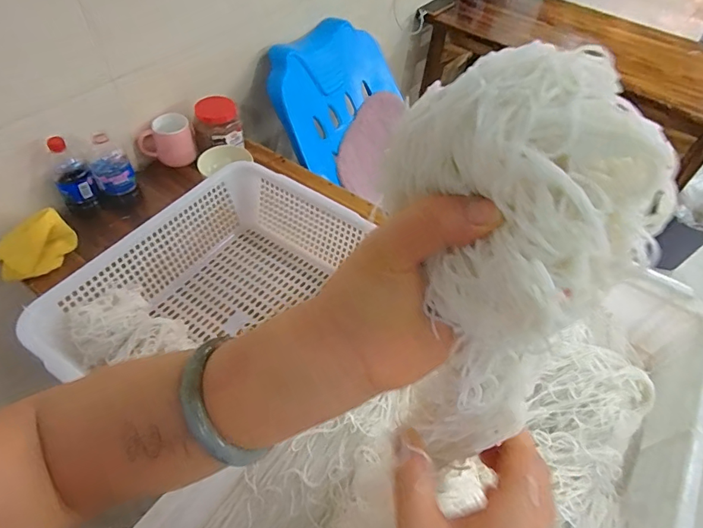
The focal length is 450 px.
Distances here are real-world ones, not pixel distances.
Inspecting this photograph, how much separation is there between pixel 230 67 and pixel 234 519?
3.395ft

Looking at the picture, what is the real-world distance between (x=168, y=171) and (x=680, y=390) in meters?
1.057

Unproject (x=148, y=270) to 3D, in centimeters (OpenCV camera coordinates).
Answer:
(-35.3, 1.2, 77.2)

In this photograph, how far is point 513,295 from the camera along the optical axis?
7.24 inches

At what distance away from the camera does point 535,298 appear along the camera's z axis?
6.87 inches

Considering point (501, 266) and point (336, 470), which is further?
point (336, 470)

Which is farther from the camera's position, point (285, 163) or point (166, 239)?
point (285, 163)

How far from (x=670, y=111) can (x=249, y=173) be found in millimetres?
1320

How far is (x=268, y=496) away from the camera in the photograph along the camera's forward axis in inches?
21.48

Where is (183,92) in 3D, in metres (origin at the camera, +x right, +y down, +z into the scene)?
(-0.388, -0.397, 1.023)

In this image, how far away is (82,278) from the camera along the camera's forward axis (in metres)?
0.676

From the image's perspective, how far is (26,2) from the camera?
0.722 metres

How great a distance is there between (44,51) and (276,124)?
673 mm

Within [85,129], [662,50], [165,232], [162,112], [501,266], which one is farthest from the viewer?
[662,50]

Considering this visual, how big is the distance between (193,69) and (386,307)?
108.9 cm

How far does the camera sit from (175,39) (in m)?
0.985

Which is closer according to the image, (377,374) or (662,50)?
(377,374)

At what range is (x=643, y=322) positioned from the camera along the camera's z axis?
73.8 cm

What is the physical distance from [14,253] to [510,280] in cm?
91.1

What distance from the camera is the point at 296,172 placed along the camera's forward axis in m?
1.085

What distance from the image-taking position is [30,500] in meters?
0.229

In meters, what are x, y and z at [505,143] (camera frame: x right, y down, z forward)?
(0.056, -0.044, 0.164)

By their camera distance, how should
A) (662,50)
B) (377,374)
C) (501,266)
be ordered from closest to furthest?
1. (501,266)
2. (377,374)
3. (662,50)
